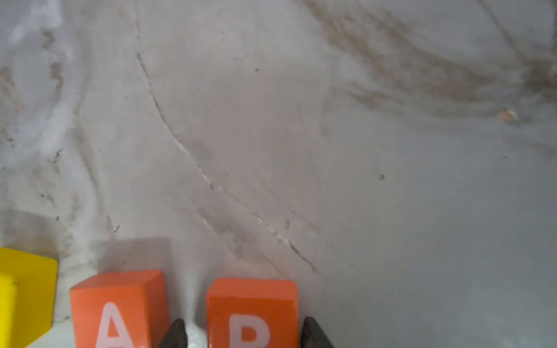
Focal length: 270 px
please estimate depth for the spot at pixel (x=473, y=339)
Give it in centimeters. Round it. Answer in a sentence.
In this image, the depth of the spot at pixel (x=473, y=339) is roughly 10 cm.
Camera distance of the spot at pixel (x=163, y=190), in centimeters? Round it. Answer in a sentence.
Seen from the camera, the spot at pixel (x=163, y=190) lies at a depth of 10 cm.
Say the depth of the spot at pixel (x=19, y=195). Give it in centimeters. Round it. Answer in a sentence.
The image puts the spot at pixel (x=19, y=195) at a depth of 10 cm.
Would the spot at pixel (x=374, y=195) be more than 6 cm from the camera in this shot?
Yes
Estimate the distance between the camera and the spot at pixel (x=201, y=177). Give it in centimeters. Round it. Answer in a sentence.
From the viewpoint of this photo, the spot at pixel (x=201, y=177) is 10 cm away.
The spot at pixel (x=166, y=256) — depth, in centimeters? Round it. Answer in a sentence.
In this image, the depth of the spot at pixel (x=166, y=256) is roughly 10 cm.
Is the spot at pixel (x=391, y=335) nearer than 13 cm to the camera or not?
Yes
What is the distance between the spot at pixel (x=374, y=195) and the spot at pixel (x=201, y=177), measured point to point, in centimeters? Round it. Answer in a sentence.
The distance from the spot at pixel (x=374, y=195) to the spot at pixel (x=201, y=177) is 6 cm.
